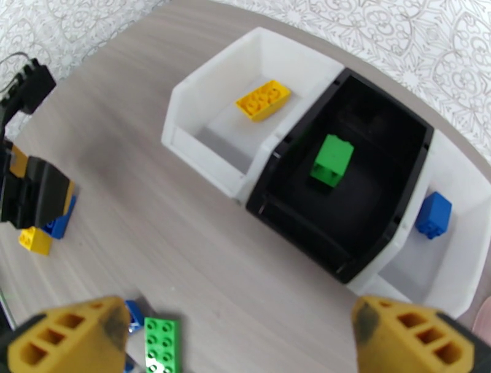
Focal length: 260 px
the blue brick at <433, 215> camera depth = 21.5 centimeters
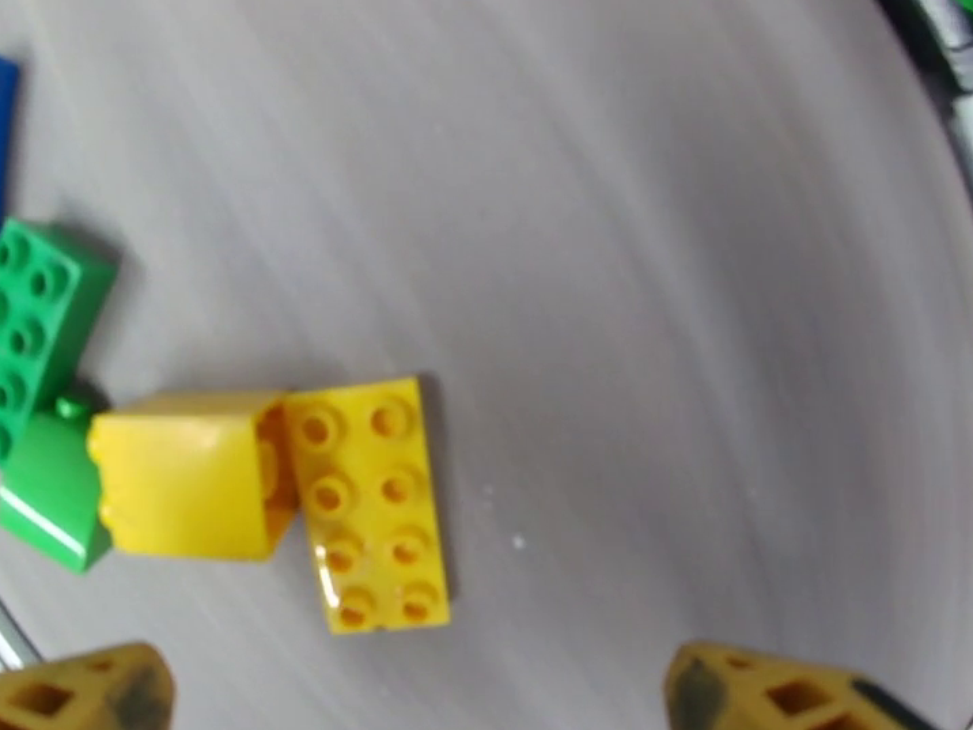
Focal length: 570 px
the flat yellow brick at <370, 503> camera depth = 13.2 centimeters
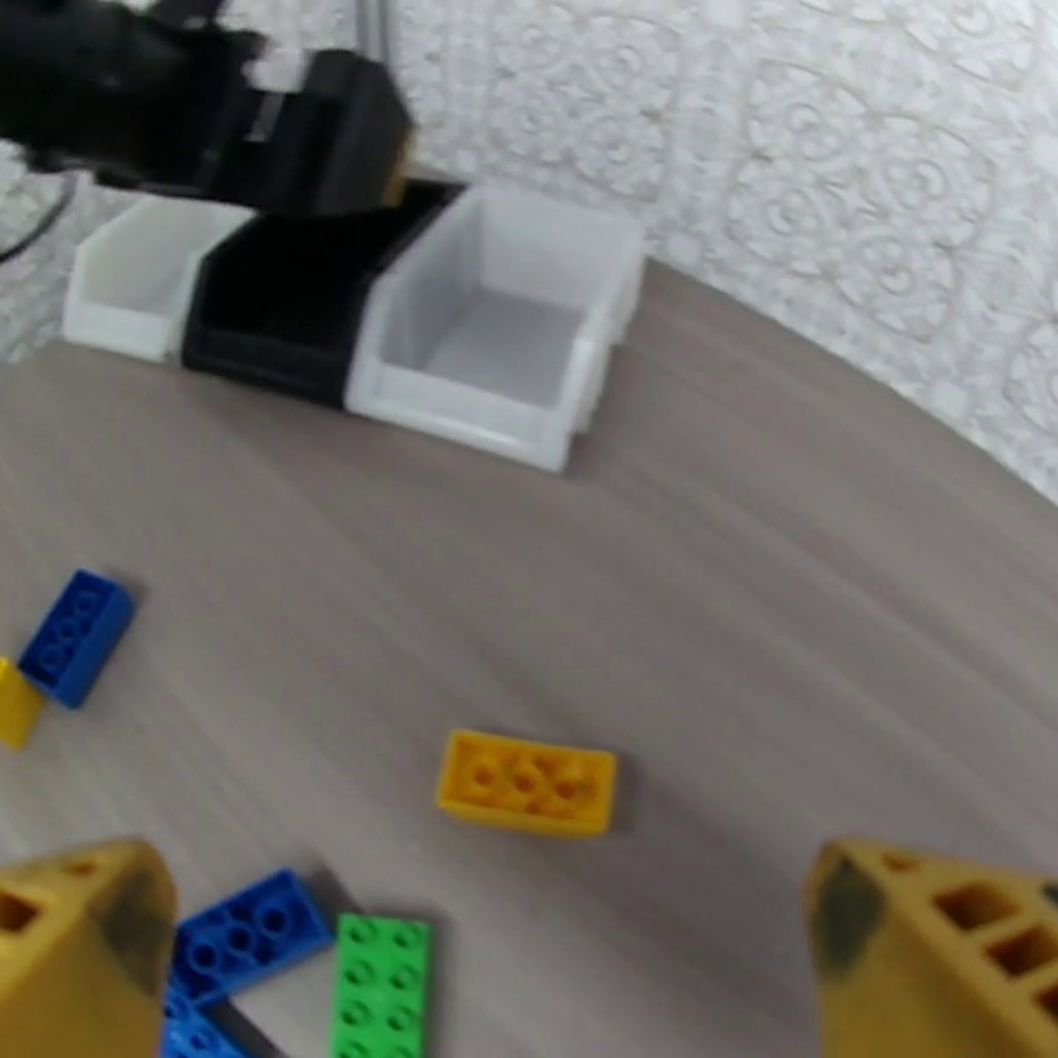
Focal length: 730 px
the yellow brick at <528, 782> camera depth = 27.1 centimeters
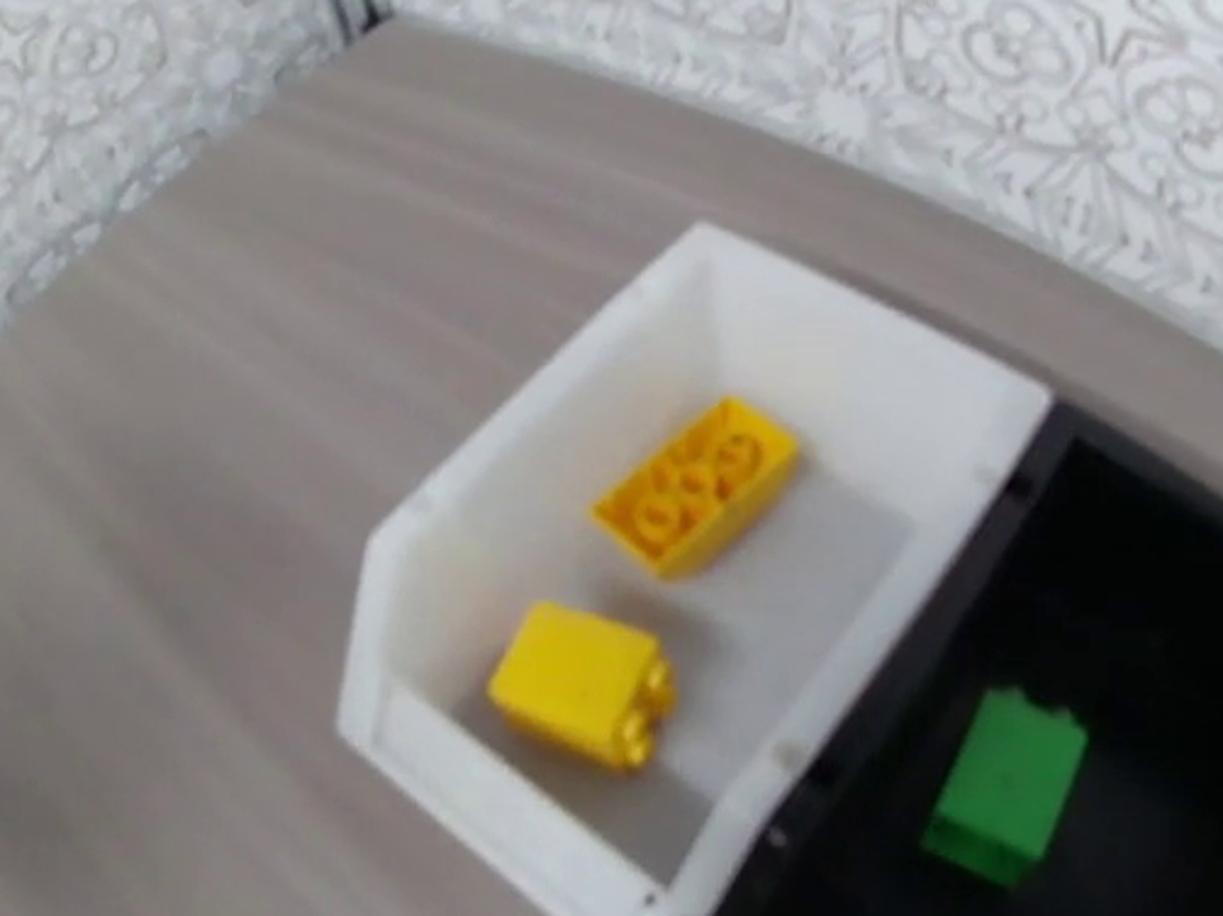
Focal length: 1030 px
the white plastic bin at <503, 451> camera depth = 26.8 centimeters
